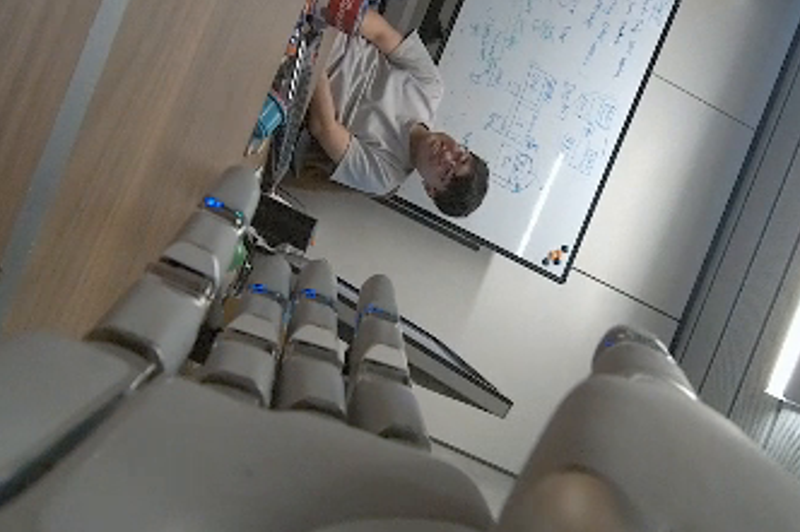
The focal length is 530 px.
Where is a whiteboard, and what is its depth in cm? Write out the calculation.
Location: (569, 71)
Endpoints: (434, 39), (631, 119)
Span in the image = sqrt((631 - 434)^2 + (119 - 39)^2) = 213 px
Physical span ≈ 76.9 cm
Distance = focal length * physical span / span in the image = 530 * 76.9 / 213 = 191.3 cm
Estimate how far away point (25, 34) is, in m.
0.193
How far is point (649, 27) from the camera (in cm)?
196.9
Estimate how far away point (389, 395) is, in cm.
11.8
